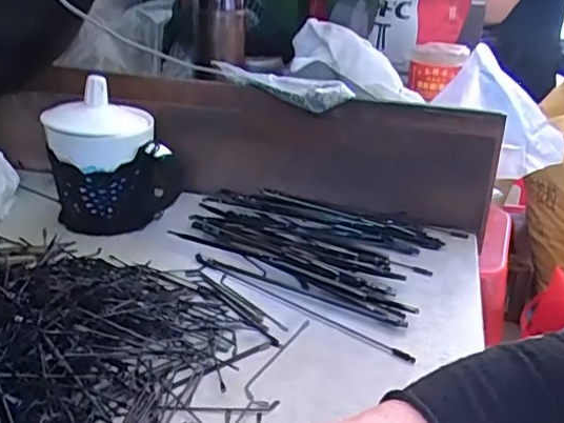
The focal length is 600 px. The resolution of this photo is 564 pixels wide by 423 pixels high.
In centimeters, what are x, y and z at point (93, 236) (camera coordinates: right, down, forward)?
(-16.6, 2.2, 53.3)

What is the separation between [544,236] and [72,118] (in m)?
1.526

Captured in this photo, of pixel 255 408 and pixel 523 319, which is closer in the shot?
pixel 255 408

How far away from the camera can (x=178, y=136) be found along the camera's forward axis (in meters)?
0.604

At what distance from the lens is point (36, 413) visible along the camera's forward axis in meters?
0.323

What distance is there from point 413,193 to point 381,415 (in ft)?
1.115

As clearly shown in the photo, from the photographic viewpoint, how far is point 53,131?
50.4 centimetres

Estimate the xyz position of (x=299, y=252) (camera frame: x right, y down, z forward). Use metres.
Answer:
(0.015, 0.035, 0.509)

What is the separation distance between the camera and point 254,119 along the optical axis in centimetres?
57.7

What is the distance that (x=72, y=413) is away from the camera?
0.334 meters

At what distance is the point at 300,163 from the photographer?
580 mm

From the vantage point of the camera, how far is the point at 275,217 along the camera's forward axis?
570 mm

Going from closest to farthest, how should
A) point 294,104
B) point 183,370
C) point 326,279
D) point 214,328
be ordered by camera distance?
point 183,370, point 214,328, point 326,279, point 294,104

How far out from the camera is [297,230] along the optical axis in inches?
21.30

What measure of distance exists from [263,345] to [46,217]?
27.5 cm

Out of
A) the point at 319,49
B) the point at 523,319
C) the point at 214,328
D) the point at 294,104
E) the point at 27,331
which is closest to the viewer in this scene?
the point at 27,331

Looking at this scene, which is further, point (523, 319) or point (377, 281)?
point (523, 319)

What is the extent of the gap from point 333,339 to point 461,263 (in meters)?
0.169

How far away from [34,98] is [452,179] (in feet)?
1.422

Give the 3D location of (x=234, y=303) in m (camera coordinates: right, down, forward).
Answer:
(-0.036, 0.069, 0.451)

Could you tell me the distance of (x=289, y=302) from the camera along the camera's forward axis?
1.496 ft

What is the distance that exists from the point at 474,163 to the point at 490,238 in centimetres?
71.2

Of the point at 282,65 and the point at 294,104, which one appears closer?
the point at 294,104
